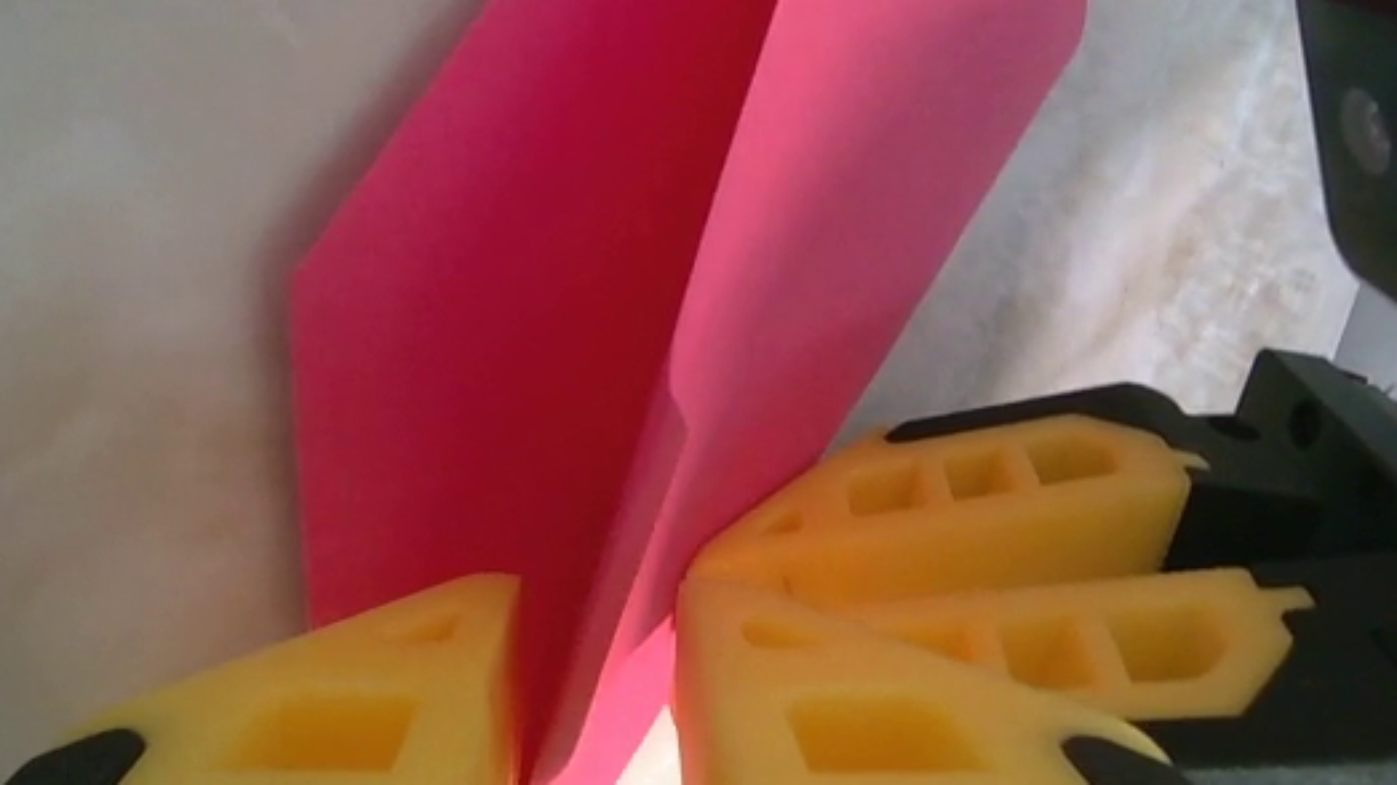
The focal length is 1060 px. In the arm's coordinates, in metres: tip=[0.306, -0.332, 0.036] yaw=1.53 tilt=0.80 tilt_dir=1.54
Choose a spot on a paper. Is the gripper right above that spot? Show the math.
Paper: pixel (602, 300)
Going straight down, the gripper lands at: (603, 627)
Gap right in the picture ≈ 0.007 m
Gap up in the picture ≈ 0.027 m
Picture right, in the arm's axes = (cos(yaw), sin(yaw)) = (cos(1.53), sin(1.53)) = (0.041, 0.999)
Picture up, in the arm's axes = (-sin(yaw), cos(yaw)) = (-0.999, 0.041)
Move = gap right × picture right + gap up × picture up = 0.007 × (0.041, 0.999) + 0.027 × (-0.999, 0.041) = (-0.027, 0.008) m
New position = tip + move = (0.306, -0.332) + (-0.027, 0.008) = (0.279, -0.324) m
Length of the move = √((-0.027)² + 0.008²) = 0.028 m
Lined up (within 0.02 m)? 0.028 ≥ 0.02, so no
